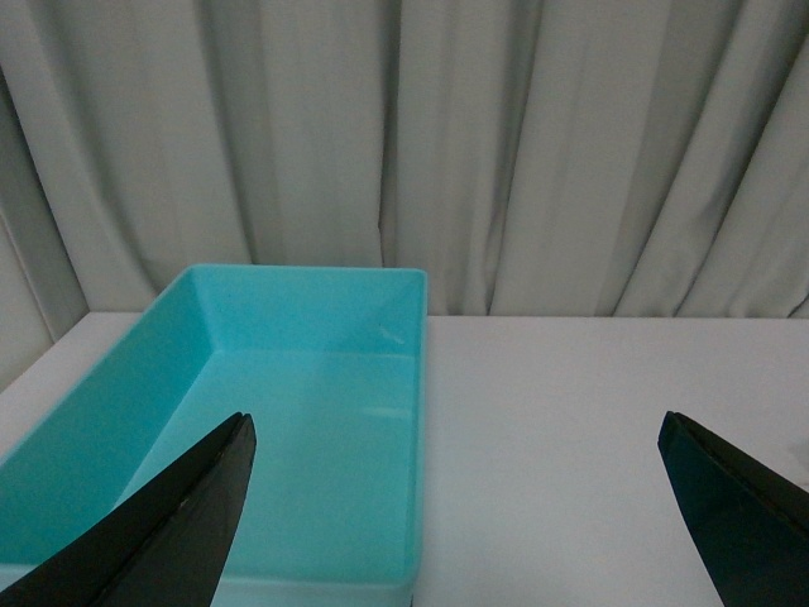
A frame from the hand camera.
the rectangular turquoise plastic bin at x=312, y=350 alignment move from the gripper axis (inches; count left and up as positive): [4.1, -9.0]
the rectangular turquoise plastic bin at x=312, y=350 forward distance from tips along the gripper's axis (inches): 14.1
